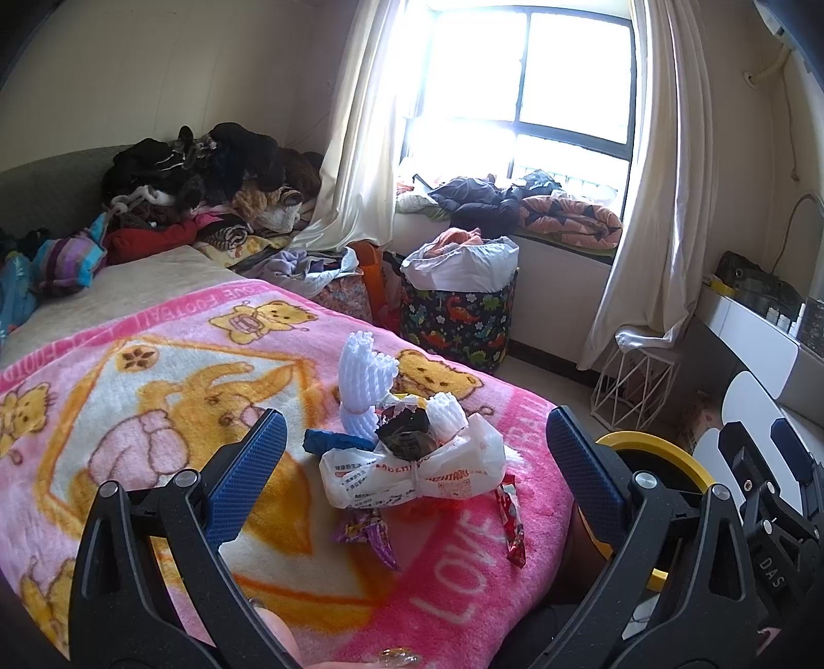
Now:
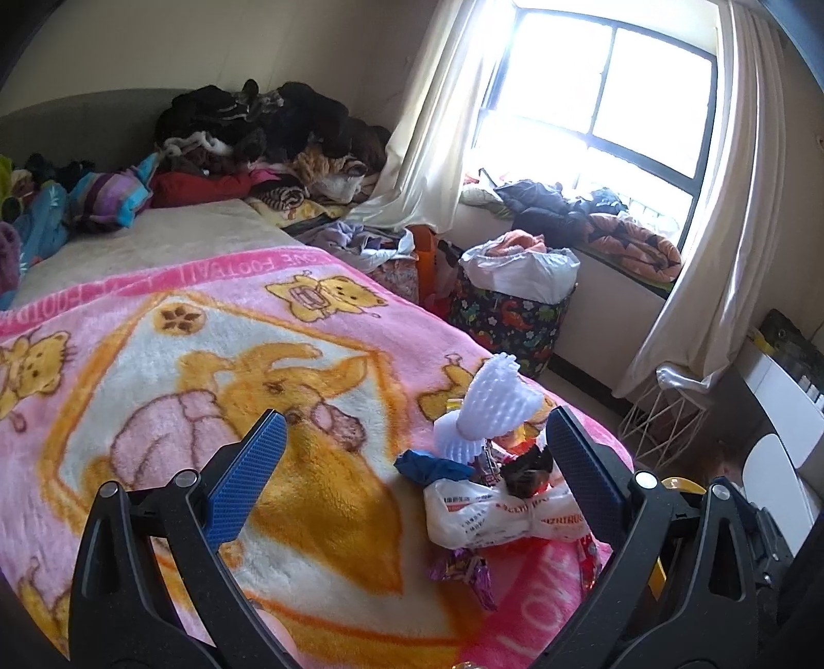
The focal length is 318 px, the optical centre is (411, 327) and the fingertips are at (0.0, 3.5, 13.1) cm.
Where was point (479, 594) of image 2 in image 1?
[377, 553]
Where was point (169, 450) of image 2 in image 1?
[132, 457]
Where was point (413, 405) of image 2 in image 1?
[330, 398]
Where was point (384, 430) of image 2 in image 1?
[301, 421]
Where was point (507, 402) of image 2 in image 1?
[360, 371]
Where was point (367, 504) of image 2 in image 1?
[283, 481]
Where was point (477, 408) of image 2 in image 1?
[344, 383]
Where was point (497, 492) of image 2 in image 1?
[382, 457]
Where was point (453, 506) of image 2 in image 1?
[342, 472]
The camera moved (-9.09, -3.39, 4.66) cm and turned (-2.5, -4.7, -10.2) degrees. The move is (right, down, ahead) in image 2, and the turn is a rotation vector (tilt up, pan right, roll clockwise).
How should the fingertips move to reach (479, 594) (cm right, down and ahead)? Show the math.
Match in image 1: (377, 553)
Lens distortion: too large to triangulate
Depth ≈ 16.9 cm
Right of the camera ≈ 5.1 cm
Down from the camera ≈ 19.8 cm
From the fingertips = (right, down, depth) - fingertips = (5.1, 19.8, 16.9) - (0.0, 3.5, 13.1) = (5.1, 16.3, 3.8) cm
If I closed now, would that point be between the fingertips? no
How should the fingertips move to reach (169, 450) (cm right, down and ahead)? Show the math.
Match in image 1: (132, 457)
Lens distortion: large, but it mostly cancels out here
Corrected for the turn = (132, 457) rotated by (2.5, 4.7, 10.2) degrees = (163, 388)
Parallax in y = 388 - 450 = -62 px
Pixels from centre = 388 - 327 = 61 px
Depth = (focal length * move down - pixels from centre * move ahead) / parallax = (318 * (-3.39) - 61 * 4.66) / (-62) = (-1078.02 - 284.26) / (-62) = -1362.28 / (-62) = 22.0 cm
Right of the camera ≈ -23.0 cm
Down from the camera ≈ 11.7 cm
From the fingertips = (right, down, depth) - fingertips = (-23.0, 11.7, 22.0) - (0.0, 3.5, 13.1) = (-23.0, 8.2, 8.9) cm
If I closed now, would that point be between the fingertips? no
